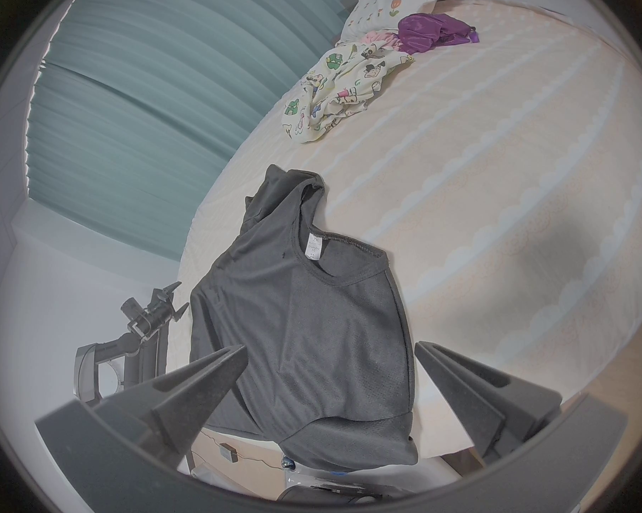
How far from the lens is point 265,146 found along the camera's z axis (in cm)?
60.4

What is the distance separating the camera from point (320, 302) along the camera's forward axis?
20.0 centimetres

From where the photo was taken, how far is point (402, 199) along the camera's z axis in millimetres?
179

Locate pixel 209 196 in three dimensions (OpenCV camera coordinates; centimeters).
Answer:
(-77.1, -41.4, 112.5)

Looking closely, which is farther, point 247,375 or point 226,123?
point 226,123

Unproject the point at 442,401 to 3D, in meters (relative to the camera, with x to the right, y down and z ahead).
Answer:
(0.090, 0.109, 0.099)

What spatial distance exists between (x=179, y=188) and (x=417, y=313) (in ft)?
6.90

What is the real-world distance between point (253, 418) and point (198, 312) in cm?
37.5

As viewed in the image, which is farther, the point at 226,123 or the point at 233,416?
the point at 226,123

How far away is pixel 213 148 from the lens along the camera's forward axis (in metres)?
1.28

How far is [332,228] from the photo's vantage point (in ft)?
0.77

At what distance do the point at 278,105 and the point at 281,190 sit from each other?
88.0cm

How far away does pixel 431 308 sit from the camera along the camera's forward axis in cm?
13.0

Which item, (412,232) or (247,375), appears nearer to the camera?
(412,232)

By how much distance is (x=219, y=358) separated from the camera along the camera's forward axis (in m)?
0.07

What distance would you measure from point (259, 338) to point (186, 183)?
74.17 inches

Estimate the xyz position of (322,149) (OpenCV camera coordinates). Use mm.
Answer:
(2, -203, 318)

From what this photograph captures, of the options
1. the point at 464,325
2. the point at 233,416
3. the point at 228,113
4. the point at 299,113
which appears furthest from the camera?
the point at 228,113

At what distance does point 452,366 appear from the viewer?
5.7cm

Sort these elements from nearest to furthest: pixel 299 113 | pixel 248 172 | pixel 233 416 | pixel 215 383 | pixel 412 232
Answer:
pixel 215 383 < pixel 412 232 < pixel 233 416 < pixel 299 113 < pixel 248 172

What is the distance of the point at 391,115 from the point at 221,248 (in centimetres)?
53.0

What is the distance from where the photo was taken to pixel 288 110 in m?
0.35

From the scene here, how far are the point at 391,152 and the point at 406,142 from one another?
2.3 cm
